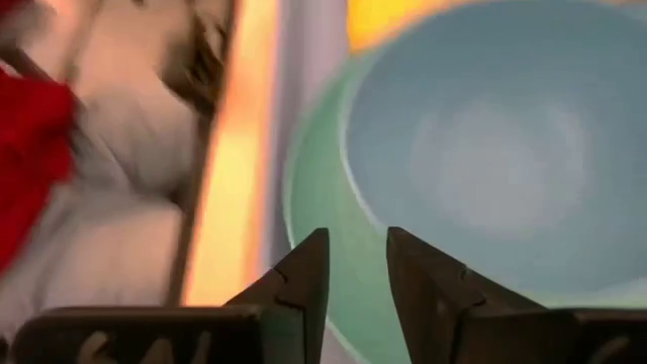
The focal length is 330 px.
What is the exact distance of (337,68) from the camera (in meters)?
0.27

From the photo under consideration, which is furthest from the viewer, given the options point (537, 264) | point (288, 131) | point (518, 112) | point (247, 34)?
point (247, 34)

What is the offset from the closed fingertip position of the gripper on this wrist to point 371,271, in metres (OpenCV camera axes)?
(0.018, 0.037, 0.097)

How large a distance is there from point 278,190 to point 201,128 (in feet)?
0.34

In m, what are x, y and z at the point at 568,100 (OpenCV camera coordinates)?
(0.157, -0.054, 0.209)

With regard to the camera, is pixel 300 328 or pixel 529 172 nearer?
pixel 300 328

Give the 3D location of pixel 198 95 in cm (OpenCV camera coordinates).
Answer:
(-10.7, -7.4, 27.4)

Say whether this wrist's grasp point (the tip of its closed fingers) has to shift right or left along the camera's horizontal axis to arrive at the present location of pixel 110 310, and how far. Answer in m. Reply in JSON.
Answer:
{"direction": "left", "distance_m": 0.034}

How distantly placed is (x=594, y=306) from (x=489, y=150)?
10.2 centimetres

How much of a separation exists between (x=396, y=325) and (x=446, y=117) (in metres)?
0.14

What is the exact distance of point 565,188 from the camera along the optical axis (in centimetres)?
19.4

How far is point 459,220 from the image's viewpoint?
0.663ft

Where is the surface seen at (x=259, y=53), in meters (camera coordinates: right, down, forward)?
(-0.062, -0.121, 0.303)

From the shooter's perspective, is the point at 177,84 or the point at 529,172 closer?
the point at 529,172

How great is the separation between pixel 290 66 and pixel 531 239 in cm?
21.8

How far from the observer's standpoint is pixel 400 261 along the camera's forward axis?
88 millimetres

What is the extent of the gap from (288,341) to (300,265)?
30mm

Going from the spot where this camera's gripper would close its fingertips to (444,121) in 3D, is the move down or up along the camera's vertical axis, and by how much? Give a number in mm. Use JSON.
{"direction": "up", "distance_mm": 61}

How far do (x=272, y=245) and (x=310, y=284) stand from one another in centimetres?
16.7

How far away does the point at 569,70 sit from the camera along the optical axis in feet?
0.67

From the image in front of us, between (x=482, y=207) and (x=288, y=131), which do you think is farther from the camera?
(x=288, y=131)

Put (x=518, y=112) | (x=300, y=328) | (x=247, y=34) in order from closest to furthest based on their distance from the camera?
(x=300, y=328), (x=518, y=112), (x=247, y=34)

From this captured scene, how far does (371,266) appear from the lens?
207mm

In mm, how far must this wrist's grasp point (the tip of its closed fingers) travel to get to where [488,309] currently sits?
57

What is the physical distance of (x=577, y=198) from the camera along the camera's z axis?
0.19 metres

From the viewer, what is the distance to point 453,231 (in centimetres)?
20.0

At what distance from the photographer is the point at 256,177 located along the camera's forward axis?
10.09 inches
